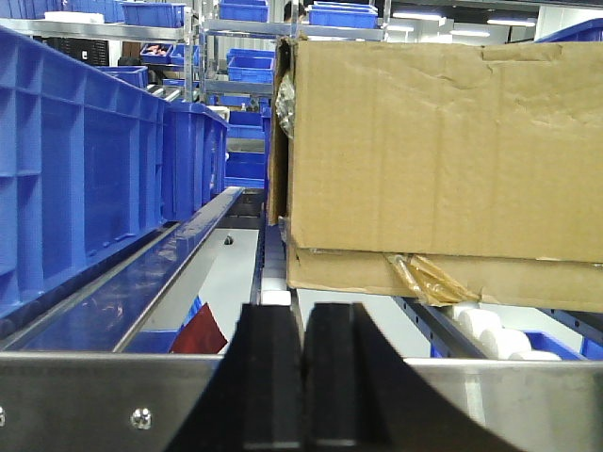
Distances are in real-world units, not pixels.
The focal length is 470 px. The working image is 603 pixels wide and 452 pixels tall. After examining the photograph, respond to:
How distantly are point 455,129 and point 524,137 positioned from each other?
0.158 ft

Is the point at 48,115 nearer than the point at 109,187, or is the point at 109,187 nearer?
the point at 48,115

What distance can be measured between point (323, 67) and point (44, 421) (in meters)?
0.27

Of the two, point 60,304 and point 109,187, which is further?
point 109,187

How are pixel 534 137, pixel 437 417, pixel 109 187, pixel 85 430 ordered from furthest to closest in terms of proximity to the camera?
pixel 109 187
pixel 534 137
pixel 85 430
pixel 437 417

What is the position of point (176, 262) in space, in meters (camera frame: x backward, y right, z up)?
(-0.361, -0.095, -0.039)

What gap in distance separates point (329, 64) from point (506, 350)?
0.739 ft

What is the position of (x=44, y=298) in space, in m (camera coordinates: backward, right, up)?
(-0.303, -0.164, -0.056)

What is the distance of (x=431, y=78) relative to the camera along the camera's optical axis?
1.091 feet

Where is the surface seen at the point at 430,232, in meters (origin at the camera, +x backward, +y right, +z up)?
(-0.343, 0.096, -0.015)

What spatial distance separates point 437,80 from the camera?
0.33m

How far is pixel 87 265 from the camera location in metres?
0.36

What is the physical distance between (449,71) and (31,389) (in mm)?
309

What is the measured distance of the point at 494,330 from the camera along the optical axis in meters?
0.31

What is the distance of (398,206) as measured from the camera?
0.34 m

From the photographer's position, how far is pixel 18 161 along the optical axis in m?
0.28

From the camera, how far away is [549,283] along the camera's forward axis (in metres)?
0.35

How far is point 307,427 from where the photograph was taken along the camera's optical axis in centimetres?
7.4

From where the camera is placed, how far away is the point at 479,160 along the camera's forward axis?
336mm

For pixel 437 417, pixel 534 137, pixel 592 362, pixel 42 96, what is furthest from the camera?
pixel 534 137

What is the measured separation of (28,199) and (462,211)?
29.1cm

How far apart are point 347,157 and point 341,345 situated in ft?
0.84

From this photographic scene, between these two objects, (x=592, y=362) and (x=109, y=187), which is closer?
(x=592, y=362)
